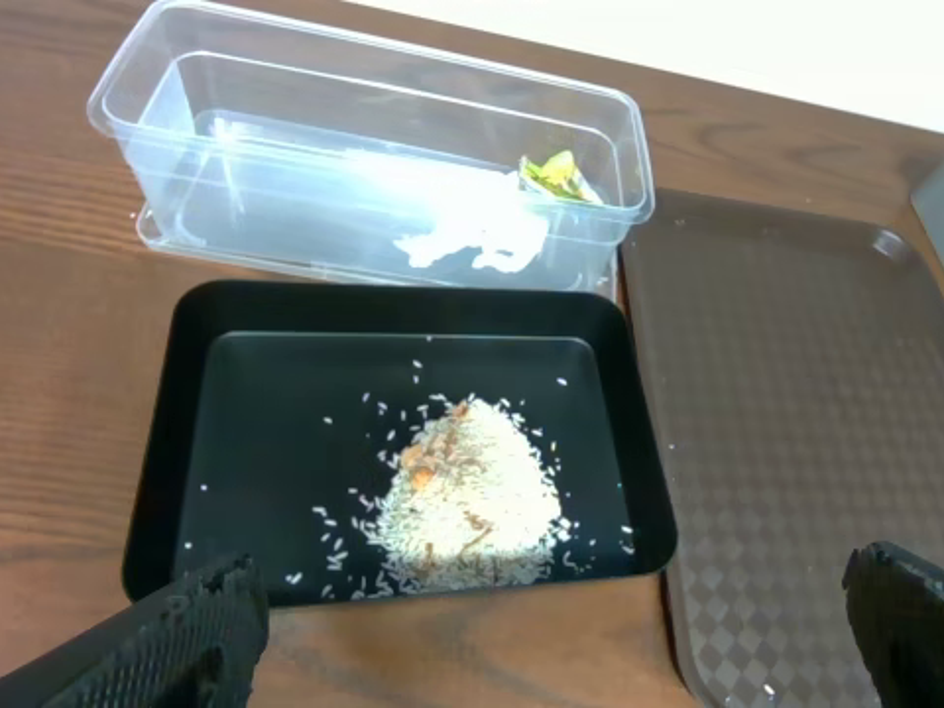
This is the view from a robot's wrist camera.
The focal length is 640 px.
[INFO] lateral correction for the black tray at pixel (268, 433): left
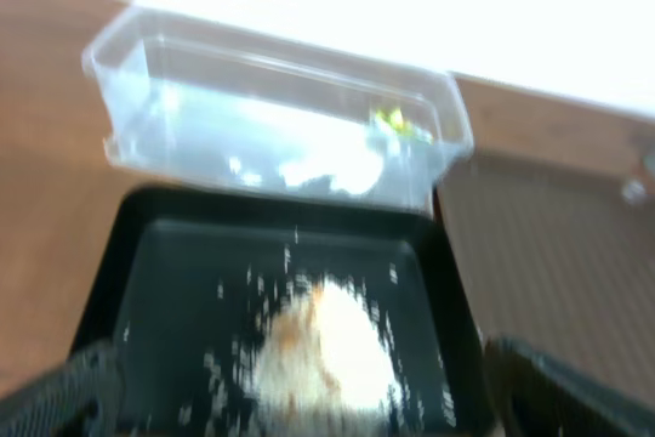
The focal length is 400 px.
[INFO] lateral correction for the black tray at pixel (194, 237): left
